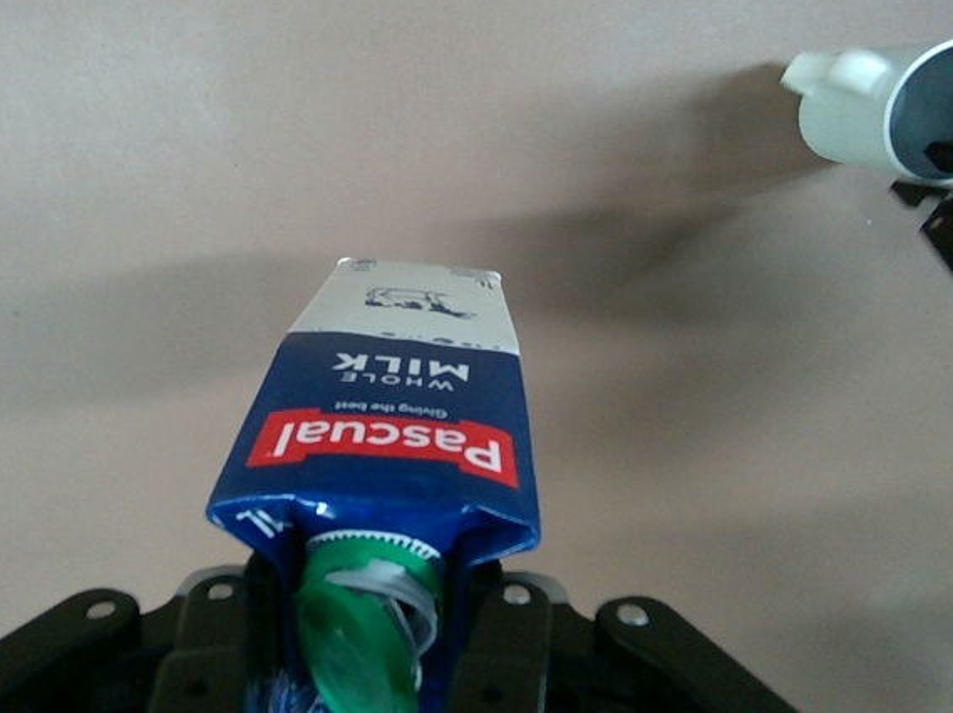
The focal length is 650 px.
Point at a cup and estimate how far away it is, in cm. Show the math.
Location: (876, 106)
Opposite edges: (866, 49), (866, 166)
Span in pixels = 166 - 49 = 117 px
Actual span: about 7.1 cm
Depth = focal length * actual span / span in pixels = 650 * 7.1 / 117 = 39.4 cm
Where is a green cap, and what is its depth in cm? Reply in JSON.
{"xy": [359, 650], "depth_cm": 11.5}
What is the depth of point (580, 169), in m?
0.473
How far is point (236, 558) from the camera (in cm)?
56.8
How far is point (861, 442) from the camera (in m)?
0.554
